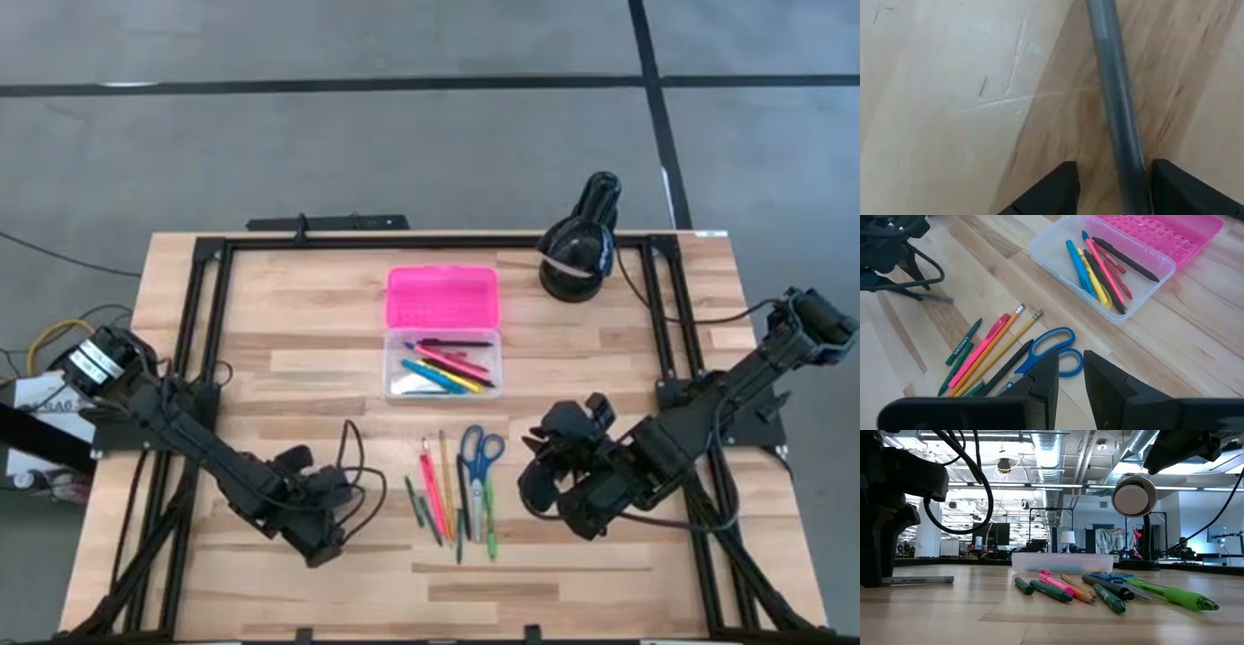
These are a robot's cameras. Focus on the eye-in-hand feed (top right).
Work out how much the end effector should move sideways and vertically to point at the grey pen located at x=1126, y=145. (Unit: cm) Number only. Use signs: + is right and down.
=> (0.1, -1.5)
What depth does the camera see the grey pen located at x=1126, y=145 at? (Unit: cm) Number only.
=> 9.6
